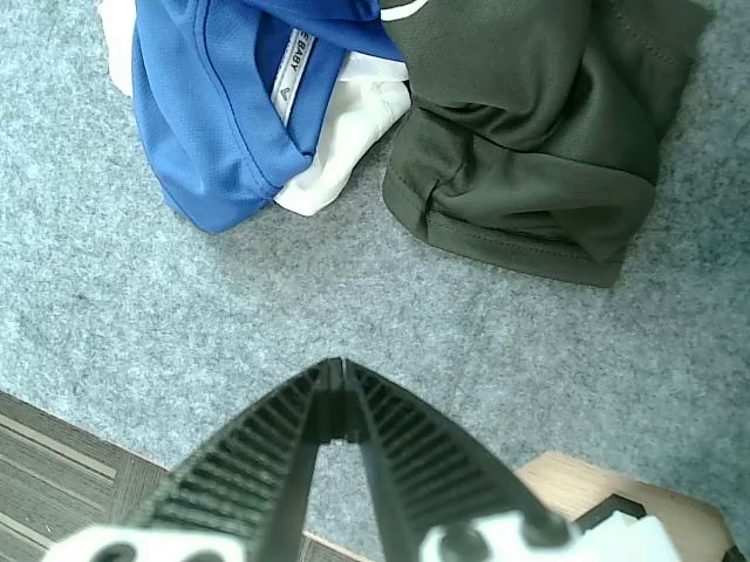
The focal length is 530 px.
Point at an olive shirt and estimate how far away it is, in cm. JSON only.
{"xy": [540, 129], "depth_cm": 20.6}
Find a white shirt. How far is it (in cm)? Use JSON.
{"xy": [341, 146], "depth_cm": 23.5}
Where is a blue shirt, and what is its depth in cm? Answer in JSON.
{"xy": [224, 105], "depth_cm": 22.2}
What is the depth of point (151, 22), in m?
0.215
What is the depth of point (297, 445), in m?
0.098
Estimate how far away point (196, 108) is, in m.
0.222
